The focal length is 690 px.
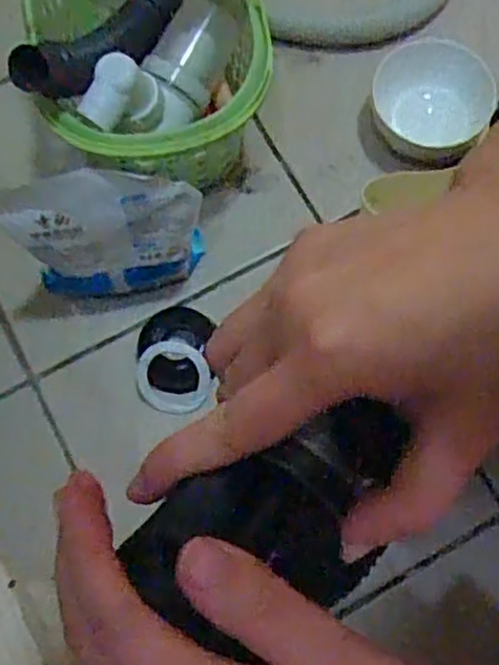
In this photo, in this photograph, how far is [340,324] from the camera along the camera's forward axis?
0.21m

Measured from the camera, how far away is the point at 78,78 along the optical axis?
0.52 metres

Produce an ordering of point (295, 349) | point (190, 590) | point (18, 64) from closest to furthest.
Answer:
point (190, 590)
point (295, 349)
point (18, 64)

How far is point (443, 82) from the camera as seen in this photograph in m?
0.66

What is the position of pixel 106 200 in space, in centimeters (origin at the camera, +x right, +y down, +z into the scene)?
(-10.4, -9.6, 50.9)

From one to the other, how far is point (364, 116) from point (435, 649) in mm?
527

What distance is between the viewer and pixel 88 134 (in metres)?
0.54

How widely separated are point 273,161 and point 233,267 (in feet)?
0.37

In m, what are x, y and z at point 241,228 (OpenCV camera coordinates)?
(-0.008, -0.099, 0.663)

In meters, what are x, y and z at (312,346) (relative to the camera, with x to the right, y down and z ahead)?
(0.019, 0.004, 0.207)

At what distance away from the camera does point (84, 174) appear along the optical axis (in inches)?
19.14

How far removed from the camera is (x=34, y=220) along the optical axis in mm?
507

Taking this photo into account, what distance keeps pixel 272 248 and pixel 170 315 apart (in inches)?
4.66

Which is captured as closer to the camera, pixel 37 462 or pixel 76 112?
pixel 76 112

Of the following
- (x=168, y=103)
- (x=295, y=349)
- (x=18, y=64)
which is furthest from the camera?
(x=168, y=103)

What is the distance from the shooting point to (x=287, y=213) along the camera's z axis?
667 mm

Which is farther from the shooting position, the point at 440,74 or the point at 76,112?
the point at 440,74

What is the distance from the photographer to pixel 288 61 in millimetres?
711

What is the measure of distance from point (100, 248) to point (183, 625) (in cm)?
40.3

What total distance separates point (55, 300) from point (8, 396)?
0.325ft

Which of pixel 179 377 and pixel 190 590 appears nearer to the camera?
pixel 190 590

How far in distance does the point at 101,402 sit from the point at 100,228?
7.28 inches

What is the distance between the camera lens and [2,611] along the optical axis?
453 mm
